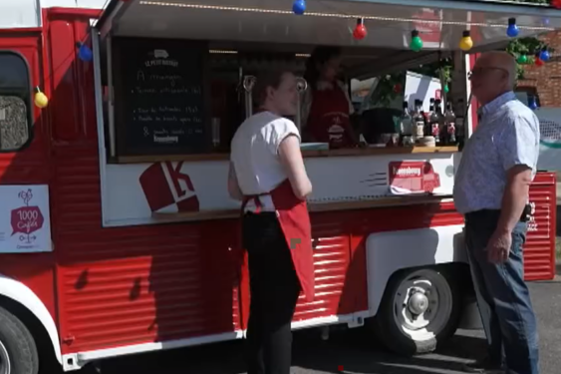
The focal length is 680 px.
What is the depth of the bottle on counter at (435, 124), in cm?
529.5
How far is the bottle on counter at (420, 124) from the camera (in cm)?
514.5
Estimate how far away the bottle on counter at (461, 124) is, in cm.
519.1
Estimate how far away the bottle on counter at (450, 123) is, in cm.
523.8
